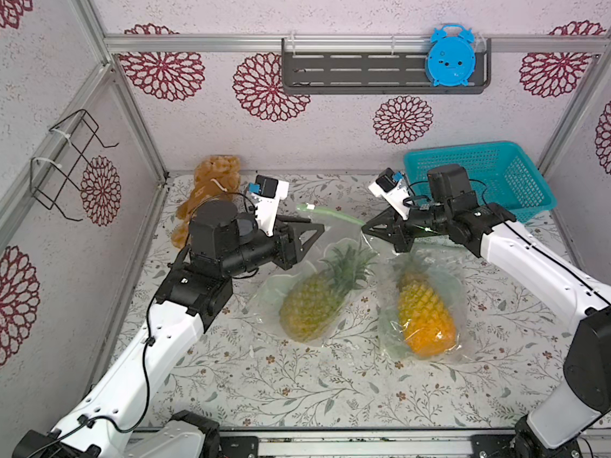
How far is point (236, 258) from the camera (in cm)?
60.9
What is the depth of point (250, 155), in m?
1.233
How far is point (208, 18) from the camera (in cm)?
91.6
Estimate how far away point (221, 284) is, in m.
0.562
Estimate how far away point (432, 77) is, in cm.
90.5
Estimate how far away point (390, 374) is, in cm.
85.9
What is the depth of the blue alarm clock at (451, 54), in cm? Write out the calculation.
Endpoints: (427, 54), (475, 54)
True span: about 10.8 cm
Span in the image = 475 - 427 = 48 px
Focal length: about 400 px
Depth = focal length * true span / span in the image = 400 * 10.8 / 48 = 90.0 cm
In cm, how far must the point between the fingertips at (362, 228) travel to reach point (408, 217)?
11.0
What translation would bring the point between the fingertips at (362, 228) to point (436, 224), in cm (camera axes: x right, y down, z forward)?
12.5, -1.1, -8.7
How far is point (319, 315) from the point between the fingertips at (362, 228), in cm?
19.9
